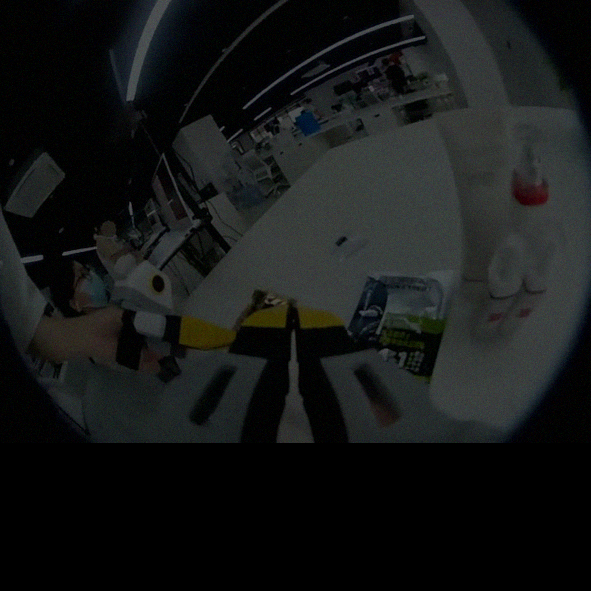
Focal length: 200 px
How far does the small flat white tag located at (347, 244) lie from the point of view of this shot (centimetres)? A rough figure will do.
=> 33
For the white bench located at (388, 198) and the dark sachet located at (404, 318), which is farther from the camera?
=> white bench
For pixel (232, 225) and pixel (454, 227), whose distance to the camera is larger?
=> pixel (232, 225)
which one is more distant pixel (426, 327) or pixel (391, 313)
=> pixel (391, 313)
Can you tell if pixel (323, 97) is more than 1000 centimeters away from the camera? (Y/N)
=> N
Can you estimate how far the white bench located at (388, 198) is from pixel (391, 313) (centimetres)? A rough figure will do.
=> 26
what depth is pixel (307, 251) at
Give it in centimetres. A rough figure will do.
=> 38
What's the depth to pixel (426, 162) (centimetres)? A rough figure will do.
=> 40
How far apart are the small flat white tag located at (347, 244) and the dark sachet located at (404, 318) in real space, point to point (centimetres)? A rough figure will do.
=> 18
